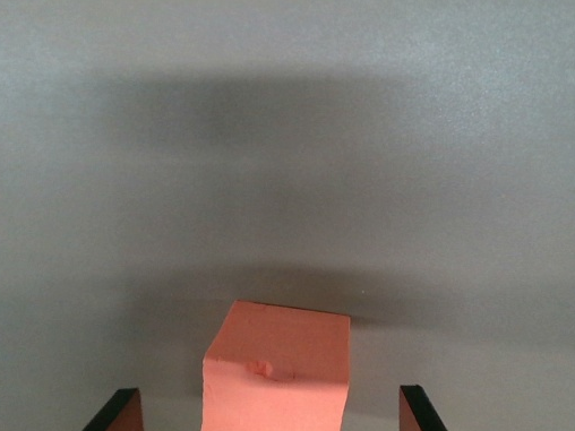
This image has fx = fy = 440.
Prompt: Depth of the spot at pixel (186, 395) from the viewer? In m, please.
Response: approx. 0.261 m

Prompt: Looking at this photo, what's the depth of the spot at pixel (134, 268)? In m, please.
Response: approx. 0.246 m

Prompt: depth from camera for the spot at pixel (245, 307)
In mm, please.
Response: approx. 234 mm

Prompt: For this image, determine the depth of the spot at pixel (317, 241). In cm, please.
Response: approx. 22.5 cm

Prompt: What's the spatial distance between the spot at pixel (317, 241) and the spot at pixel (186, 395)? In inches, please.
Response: approx. 5.0 in

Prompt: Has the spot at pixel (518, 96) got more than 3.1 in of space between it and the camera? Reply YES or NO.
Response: YES

